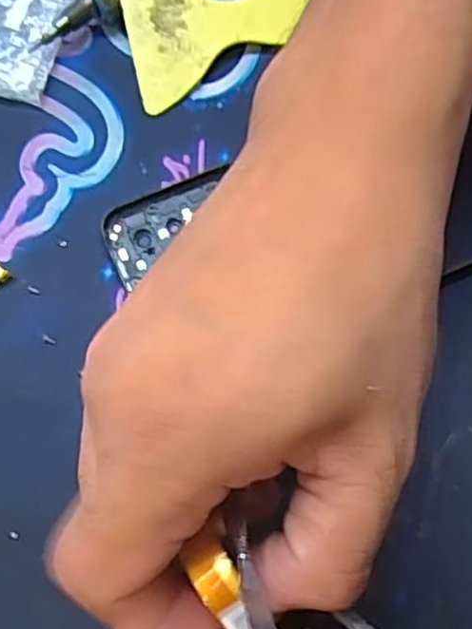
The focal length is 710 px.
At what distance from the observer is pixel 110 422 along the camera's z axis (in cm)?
15.3

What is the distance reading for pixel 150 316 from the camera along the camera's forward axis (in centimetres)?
16.0

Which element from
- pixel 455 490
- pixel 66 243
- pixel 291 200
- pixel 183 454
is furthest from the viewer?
pixel 66 243

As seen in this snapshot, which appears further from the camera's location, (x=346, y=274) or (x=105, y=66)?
(x=105, y=66)

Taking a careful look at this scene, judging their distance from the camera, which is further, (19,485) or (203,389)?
(19,485)

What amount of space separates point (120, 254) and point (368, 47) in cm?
13.0

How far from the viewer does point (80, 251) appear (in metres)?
0.280

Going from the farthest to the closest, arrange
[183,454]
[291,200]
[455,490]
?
[455,490]
[291,200]
[183,454]

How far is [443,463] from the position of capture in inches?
9.82

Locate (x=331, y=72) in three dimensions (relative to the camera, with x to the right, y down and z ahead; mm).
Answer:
(23, -56, 180)

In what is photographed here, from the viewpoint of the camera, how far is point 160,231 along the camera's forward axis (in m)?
0.279

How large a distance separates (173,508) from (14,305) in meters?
0.149

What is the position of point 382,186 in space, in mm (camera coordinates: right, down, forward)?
(32, -27, 162)

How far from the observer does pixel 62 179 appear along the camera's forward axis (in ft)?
0.953

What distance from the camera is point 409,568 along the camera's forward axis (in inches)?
9.34

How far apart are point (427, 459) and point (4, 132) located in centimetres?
20.9

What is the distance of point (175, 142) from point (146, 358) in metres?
0.162

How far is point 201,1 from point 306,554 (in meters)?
0.229

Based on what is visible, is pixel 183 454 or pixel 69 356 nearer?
pixel 183 454

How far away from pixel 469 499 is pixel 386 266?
126mm

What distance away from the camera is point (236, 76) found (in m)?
0.306

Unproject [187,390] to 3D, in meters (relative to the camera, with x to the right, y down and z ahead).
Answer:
(-0.010, 0.016, 0.144)

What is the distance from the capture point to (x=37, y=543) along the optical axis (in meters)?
0.241
